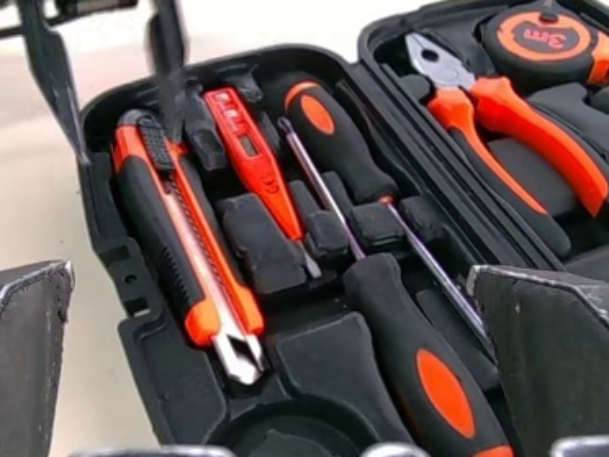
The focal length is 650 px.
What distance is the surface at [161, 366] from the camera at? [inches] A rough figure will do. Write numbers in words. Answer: Nine inches
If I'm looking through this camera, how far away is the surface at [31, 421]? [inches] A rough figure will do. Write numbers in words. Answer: Three inches
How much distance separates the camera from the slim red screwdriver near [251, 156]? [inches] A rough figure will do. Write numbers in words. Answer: Twelve inches
